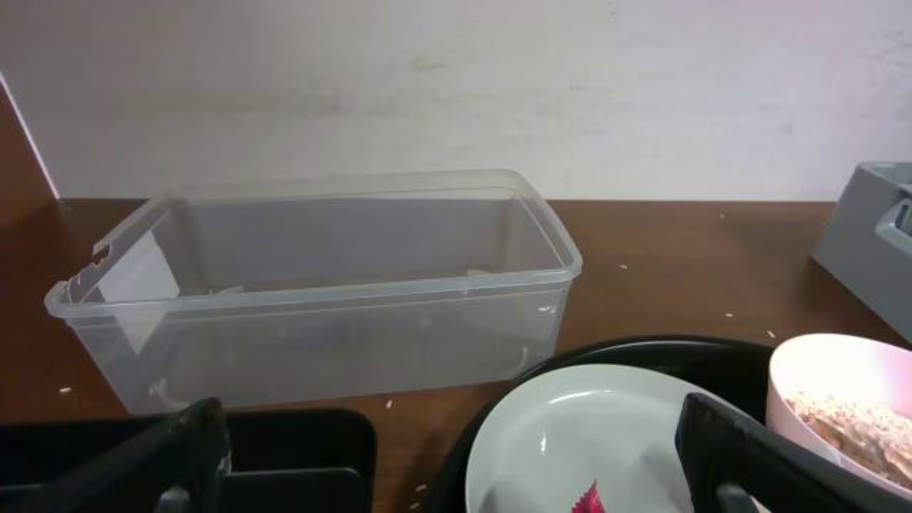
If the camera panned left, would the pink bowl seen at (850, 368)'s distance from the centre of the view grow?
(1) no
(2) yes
(2) yes
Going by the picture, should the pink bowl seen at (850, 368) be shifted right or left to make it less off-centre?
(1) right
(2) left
(2) left
